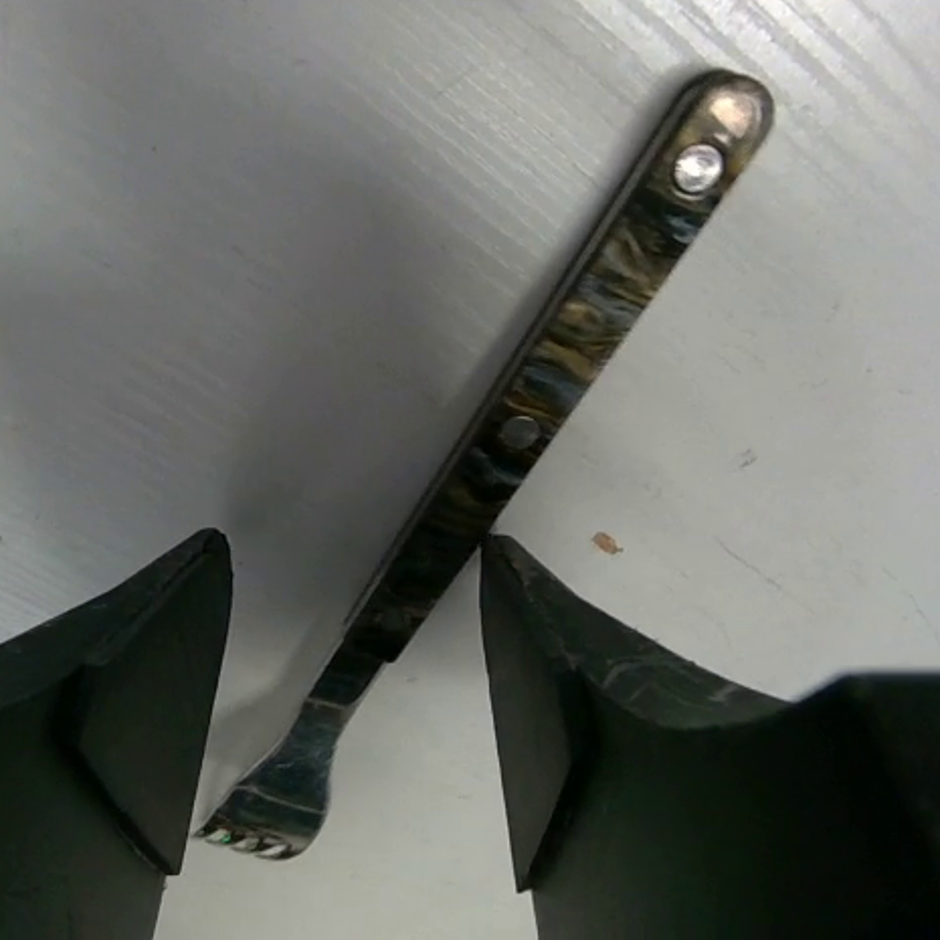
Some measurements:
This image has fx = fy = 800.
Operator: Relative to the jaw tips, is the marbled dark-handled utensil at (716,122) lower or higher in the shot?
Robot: higher
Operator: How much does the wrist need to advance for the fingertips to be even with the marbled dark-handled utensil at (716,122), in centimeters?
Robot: 1.8
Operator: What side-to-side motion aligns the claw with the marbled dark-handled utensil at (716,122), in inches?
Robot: 1.9 right
